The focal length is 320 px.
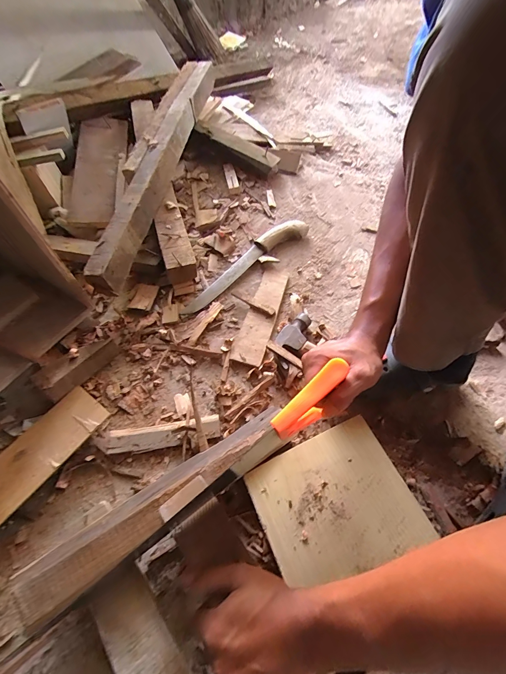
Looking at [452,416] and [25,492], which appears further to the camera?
[452,416]

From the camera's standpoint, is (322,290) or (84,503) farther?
(322,290)

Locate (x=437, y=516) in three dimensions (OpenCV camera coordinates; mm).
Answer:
(254, 247, 437)

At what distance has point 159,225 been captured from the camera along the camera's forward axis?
0.70 m

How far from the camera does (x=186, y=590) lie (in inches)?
15.90

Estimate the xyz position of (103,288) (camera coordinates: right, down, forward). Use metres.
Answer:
(-0.268, -0.088, 0.569)

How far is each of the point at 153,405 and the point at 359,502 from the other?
35.1cm

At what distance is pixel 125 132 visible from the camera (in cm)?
88.5

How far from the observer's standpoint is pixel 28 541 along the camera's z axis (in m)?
0.44

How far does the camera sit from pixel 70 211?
748 millimetres

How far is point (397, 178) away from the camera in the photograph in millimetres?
390

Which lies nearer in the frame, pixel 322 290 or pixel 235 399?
pixel 235 399

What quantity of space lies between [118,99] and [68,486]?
1.02 meters

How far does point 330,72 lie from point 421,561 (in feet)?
5.91

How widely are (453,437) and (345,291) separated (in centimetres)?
33.1

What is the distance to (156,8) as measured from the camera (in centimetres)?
136.3

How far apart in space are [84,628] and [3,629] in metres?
0.10

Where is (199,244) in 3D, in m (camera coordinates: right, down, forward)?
(-0.126, -0.216, 0.741)

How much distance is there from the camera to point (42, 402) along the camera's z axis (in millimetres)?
576

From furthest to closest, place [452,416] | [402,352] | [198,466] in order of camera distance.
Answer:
[452,416] > [198,466] > [402,352]

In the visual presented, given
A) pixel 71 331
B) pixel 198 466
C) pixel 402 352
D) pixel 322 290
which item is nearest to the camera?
pixel 402 352

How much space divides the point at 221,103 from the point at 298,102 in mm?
360

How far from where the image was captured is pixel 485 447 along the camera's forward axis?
488 millimetres
